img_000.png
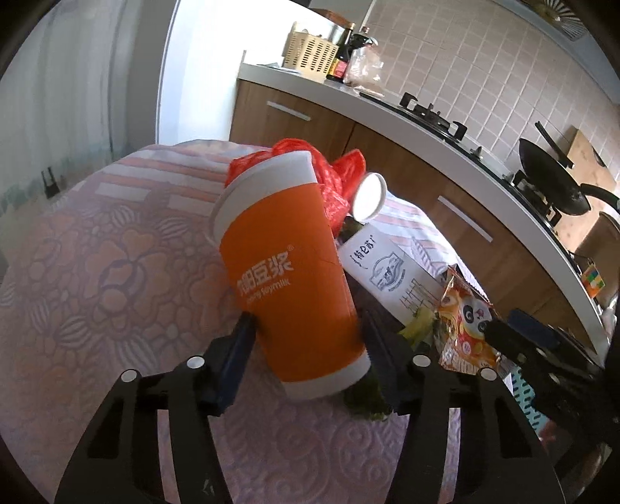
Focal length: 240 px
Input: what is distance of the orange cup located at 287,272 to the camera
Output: ~4.1 in
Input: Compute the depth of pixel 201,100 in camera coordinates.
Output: ~19.2 in
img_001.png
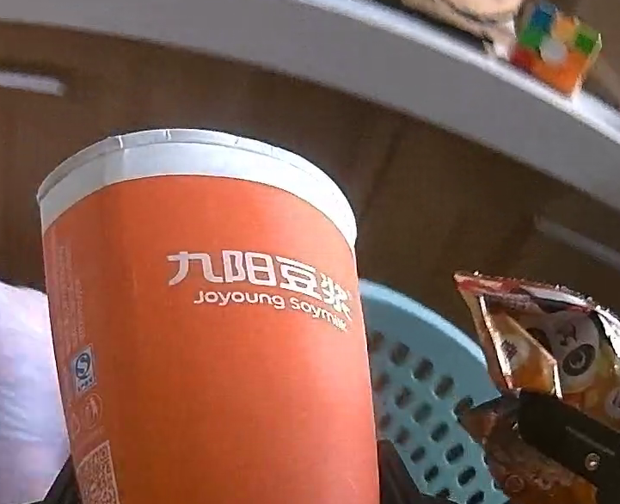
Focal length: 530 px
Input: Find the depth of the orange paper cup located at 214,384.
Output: ~3.2 in
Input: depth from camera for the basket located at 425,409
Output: ~14.8 in
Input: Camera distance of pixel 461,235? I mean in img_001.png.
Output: ~15.8 in
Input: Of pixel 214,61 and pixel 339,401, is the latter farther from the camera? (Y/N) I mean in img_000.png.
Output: N
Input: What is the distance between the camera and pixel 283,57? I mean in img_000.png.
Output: ~22.2 in
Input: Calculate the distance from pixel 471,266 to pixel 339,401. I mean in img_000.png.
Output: ~17.5 in
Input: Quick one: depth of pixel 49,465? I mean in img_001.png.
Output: ~6.2 in
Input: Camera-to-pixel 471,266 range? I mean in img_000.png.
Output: ~17.0 in
